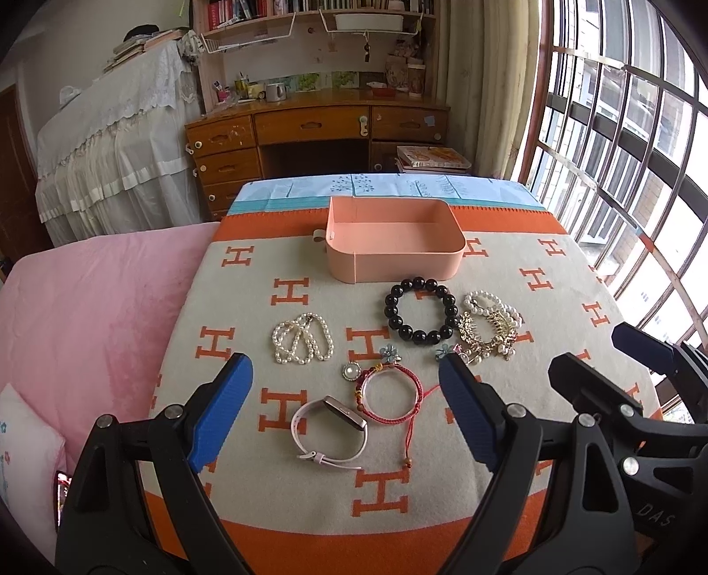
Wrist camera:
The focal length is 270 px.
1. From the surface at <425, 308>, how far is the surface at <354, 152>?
around 118.1 centimeters
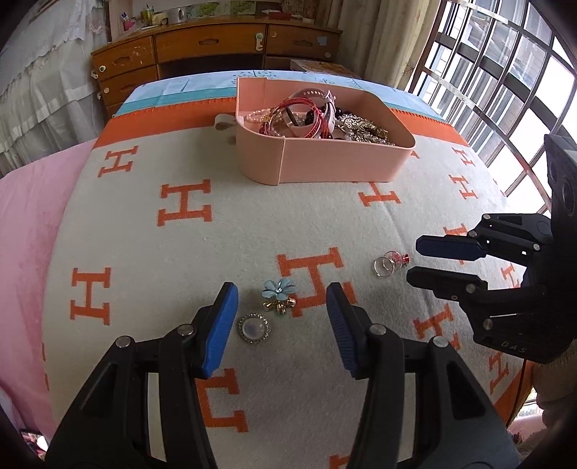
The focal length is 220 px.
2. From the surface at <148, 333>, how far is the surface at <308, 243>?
around 13.0 centimeters
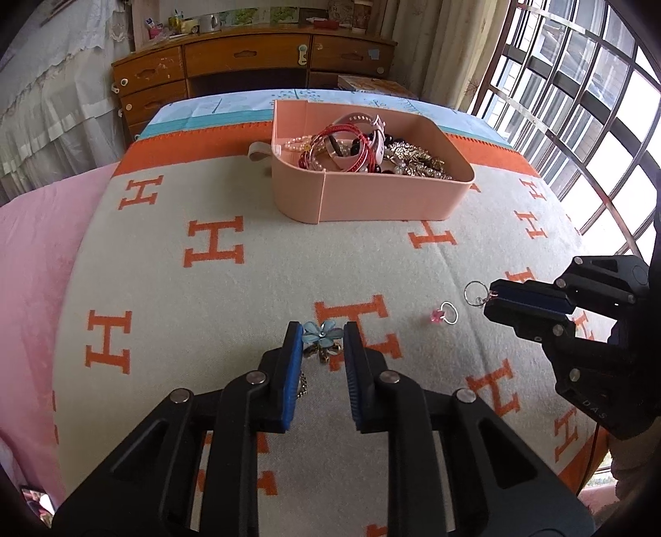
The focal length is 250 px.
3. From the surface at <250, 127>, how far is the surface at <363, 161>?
around 16.3 centimeters
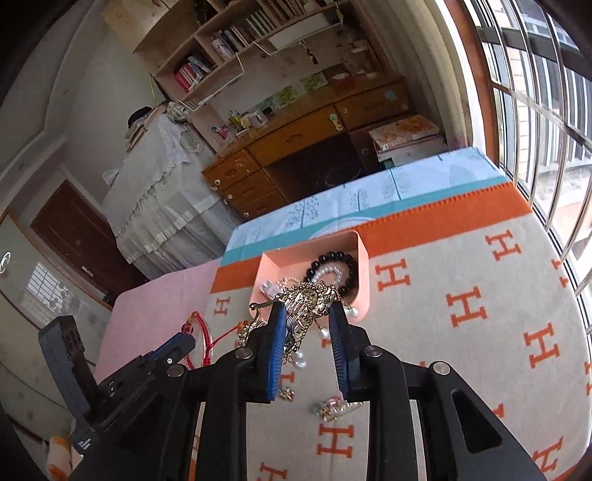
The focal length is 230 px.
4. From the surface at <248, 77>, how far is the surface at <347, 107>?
around 83.5 centimeters
